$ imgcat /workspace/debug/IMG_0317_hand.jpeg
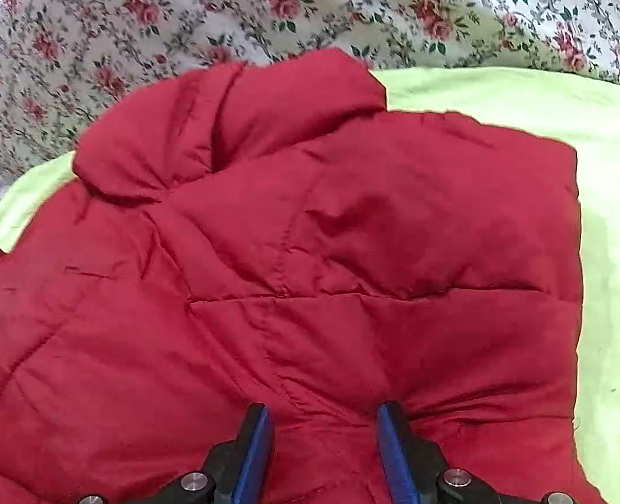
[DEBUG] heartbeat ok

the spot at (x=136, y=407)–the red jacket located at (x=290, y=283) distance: 2.8 inches
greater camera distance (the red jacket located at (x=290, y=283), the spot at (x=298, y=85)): the spot at (x=298, y=85)
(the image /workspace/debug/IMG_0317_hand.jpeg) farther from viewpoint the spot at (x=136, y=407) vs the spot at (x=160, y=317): the spot at (x=160, y=317)
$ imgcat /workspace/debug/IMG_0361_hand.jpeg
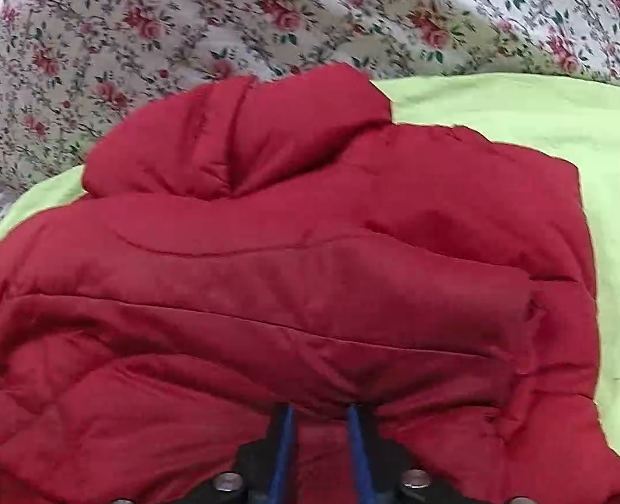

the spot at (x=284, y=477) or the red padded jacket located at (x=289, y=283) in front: the spot at (x=284, y=477)
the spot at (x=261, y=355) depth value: 4.4 inches
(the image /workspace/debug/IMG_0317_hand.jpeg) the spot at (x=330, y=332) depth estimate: 4.3 inches
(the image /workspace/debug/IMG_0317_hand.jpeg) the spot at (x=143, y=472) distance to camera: 3.7 inches
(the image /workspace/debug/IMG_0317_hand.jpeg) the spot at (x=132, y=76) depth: 13.8 inches
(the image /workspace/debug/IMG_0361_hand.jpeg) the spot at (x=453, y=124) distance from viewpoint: 11.0 inches
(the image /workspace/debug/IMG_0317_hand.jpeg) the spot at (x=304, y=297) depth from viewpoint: 4.7 inches
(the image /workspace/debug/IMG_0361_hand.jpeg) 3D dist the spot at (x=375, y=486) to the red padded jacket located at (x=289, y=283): 2.6 inches
